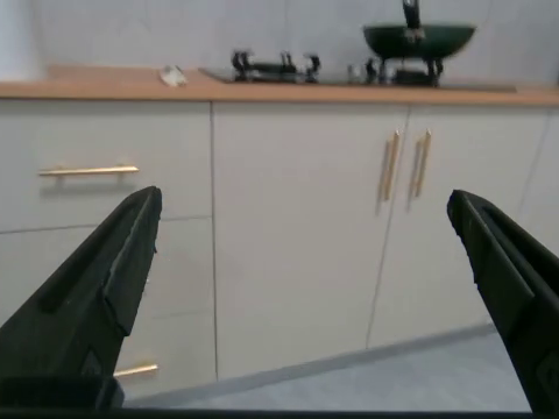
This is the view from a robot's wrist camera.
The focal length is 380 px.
How far is the point at x=444, y=119 from where the picture was taken? A rough figure will do.
Answer:
89 centimeters
nearer the camera? the point at x=165, y=36 or the point at x=339, y=249
Answer:
The point at x=339, y=249
Depth comparison between the point at x=376, y=281 and the point at x=94, y=158: which is farther?
Answer:
The point at x=376, y=281
The point at x=460, y=385 — depth? A rough figure will do.
Answer:
116 centimeters
